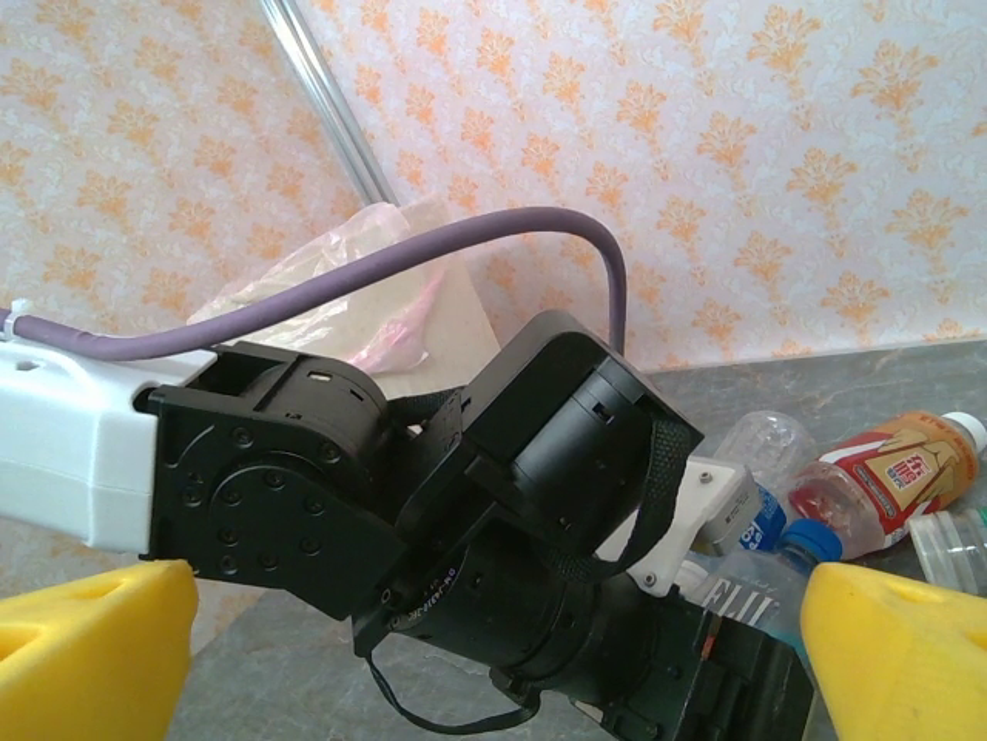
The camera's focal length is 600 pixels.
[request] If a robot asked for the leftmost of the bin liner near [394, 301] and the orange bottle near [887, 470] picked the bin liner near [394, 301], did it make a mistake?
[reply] no
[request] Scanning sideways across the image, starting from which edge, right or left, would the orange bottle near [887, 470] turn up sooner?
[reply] right
